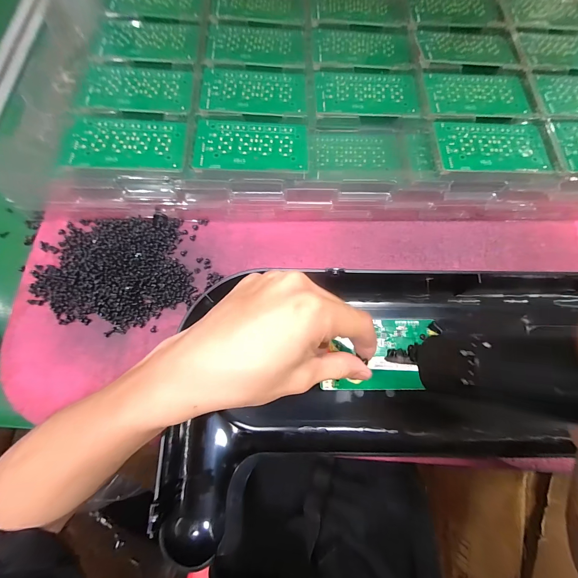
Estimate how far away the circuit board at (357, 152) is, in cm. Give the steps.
Opposite edges: (315, 151), (397, 151)
Actual size ≈ 8.3 cm
Size in pixels = 397 − 315 = 82 px
Focal length ≈ 280 px
Distance = focal length × actual size ÷ size in pixels = 280 × 8.3 ÷ 82 = 28.3 cm
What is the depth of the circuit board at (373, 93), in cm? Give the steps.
Opposite edges: (315, 92), (417, 95)
Actual size ≈ 10.6 cm
Size in pixels = √((417 − 315)² + (95 − 92)²) = 102 px
Distance = focal length × actual size ÷ size in pixels = 280 × 10.6 ÷ 102 = 29.1 cm
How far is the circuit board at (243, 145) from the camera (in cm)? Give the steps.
Opposite edges: (193, 144), (307, 149)
Actual size ≈ 11.0 cm
Size in pixels = √((307 − 193)² + (149 − 144)²) = 114 px
Distance = focal length × actual size ÷ size in pixels = 280 × 11.0 ÷ 114 = 27.0 cm
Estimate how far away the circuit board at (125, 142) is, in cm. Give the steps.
Opposite edges: (66, 141), (184, 146)
Actual size ≈ 11.1 cm
Size in pixels = √((184 − 66)² + (146 − 141)²) = 118 px
Distance = focal length × actual size ÷ size in pixels = 280 × 11.1 ÷ 118 = 26.3 cm
